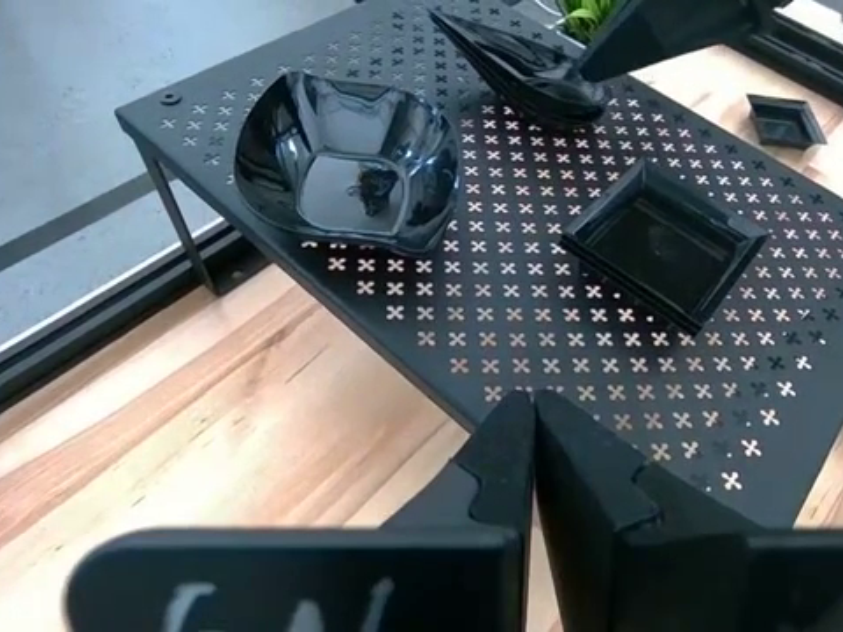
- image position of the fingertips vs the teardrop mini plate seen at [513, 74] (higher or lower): lower
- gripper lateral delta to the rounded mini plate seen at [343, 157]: left 0.071 m
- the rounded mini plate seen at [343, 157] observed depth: 0.245 m
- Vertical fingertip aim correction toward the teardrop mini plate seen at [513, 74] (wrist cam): up
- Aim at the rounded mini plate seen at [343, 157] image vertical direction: up
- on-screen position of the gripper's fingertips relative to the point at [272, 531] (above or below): above
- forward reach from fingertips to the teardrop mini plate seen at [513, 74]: 0.200 m
